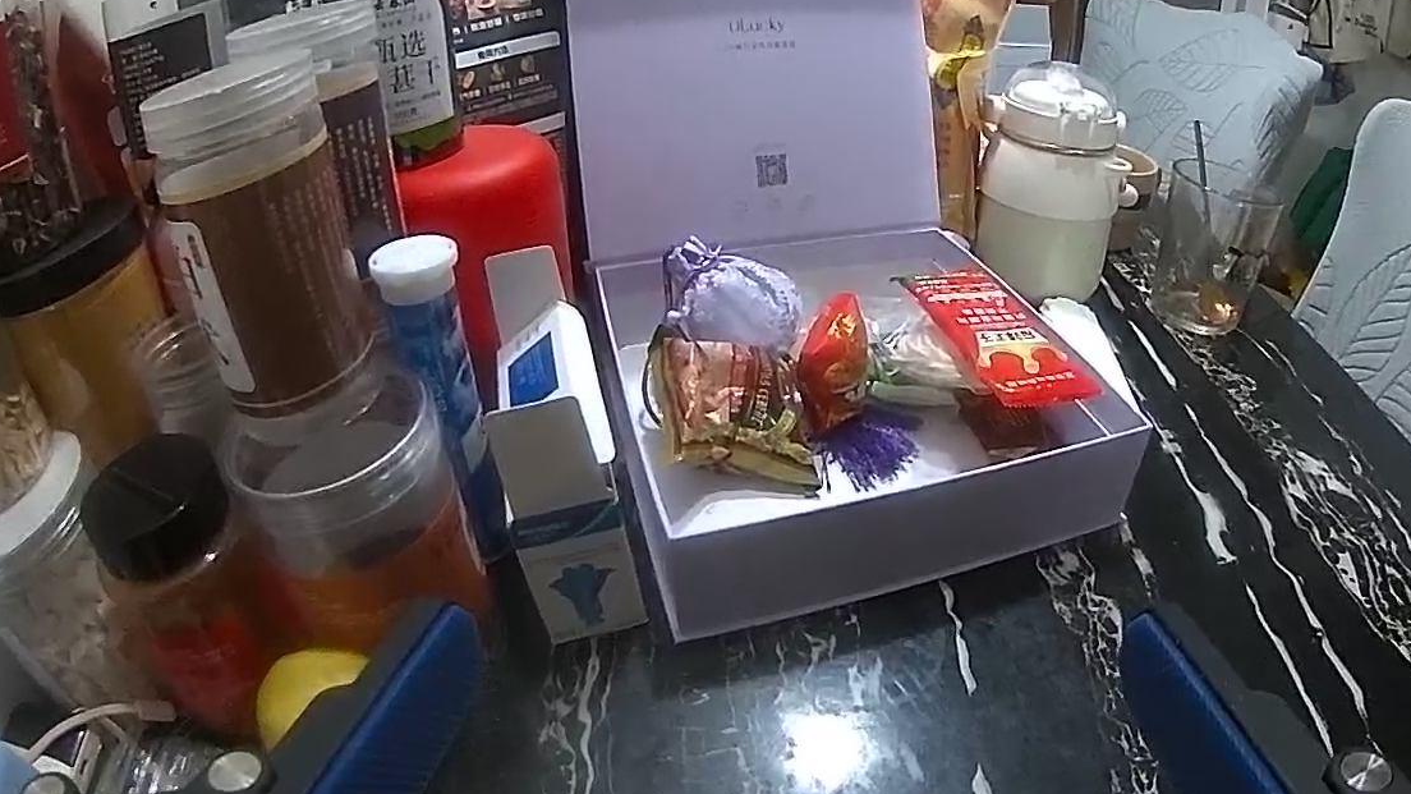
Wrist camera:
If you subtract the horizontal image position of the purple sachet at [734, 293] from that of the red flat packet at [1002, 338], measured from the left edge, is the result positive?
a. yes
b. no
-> a
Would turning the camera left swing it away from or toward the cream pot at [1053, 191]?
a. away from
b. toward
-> a
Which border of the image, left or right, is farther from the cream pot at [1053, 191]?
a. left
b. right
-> a
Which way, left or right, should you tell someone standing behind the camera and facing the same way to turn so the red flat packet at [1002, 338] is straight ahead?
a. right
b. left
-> a
